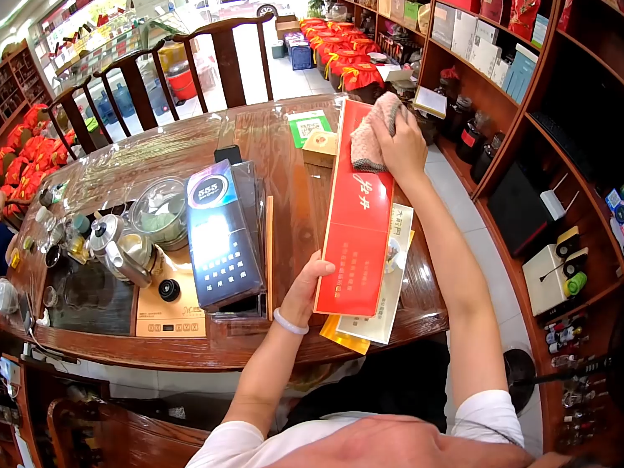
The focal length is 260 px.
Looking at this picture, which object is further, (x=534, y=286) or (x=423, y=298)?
(x=534, y=286)

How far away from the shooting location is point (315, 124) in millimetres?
736

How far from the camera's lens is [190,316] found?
19.09 inches

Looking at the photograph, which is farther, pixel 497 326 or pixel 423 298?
pixel 423 298

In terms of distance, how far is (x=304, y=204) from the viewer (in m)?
0.588

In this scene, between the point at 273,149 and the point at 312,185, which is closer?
the point at 312,185

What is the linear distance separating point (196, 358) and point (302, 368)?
0.581m

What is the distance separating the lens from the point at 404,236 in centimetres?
46.1

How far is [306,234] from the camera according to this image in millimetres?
545

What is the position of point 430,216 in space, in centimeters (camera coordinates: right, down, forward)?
(16.5, -2.4, 32.9)

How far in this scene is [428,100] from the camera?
4.378 feet

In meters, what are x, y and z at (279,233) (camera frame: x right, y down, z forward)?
(-0.070, 0.000, 0.554)

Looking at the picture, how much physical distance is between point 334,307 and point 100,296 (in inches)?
25.37

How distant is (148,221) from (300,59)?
7.872 ft

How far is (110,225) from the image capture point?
44.1cm

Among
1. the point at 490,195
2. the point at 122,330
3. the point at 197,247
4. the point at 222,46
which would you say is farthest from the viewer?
the point at 490,195

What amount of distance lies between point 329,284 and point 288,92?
210.0 cm

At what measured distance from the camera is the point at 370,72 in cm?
151.5

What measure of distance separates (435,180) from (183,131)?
1.677m

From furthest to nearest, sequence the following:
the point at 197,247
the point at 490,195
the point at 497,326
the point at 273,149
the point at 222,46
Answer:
the point at 490,195 → the point at 222,46 → the point at 273,149 → the point at 197,247 → the point at 497,326

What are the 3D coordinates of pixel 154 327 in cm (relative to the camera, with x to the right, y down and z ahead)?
(-35.2, 21.4, 47.1)

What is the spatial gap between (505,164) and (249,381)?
1422 millimetres

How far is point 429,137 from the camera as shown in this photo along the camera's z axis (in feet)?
5.043
